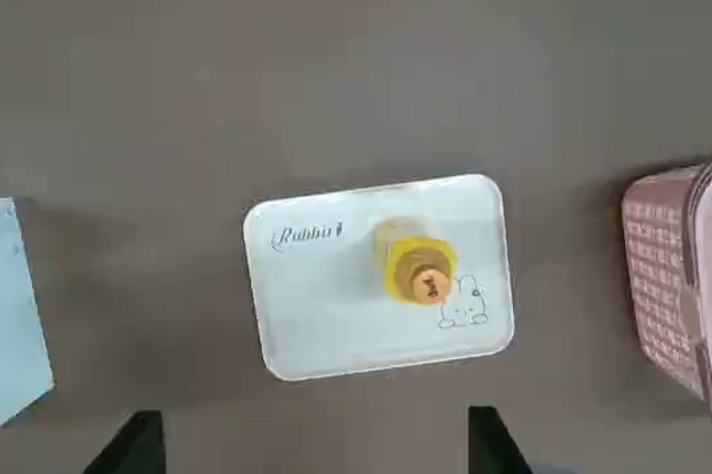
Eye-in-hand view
Input: The gripper must shift which way to line up with the pink basket at pixel [699, 224], left or right? Use a full sentence.
Output: In this image, the pink basket at pixel [699, 224] sits on the gripper's right.
Input: Please tell me the depth of the pink basket at pixel [699, 224] as seen from the camera. [mm] Use a full sentence.
Output: The distance between the camera and the pink basket at pixel [699, 224] comes out to 447mm.
